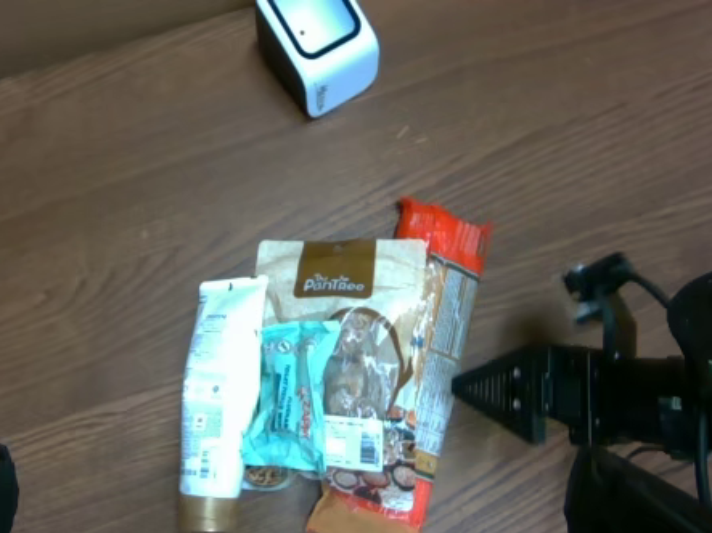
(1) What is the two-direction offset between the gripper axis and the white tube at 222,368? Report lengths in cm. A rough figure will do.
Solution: Left by 5 centimetres, down by 19 centimetres.
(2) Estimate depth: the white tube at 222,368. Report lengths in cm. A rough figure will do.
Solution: 45 centimetres.
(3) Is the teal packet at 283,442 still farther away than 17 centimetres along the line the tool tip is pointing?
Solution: Yes.
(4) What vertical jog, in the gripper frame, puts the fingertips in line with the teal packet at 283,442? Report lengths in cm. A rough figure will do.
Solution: Down by 22 centimetres.
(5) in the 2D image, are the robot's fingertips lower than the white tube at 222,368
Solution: Yes.
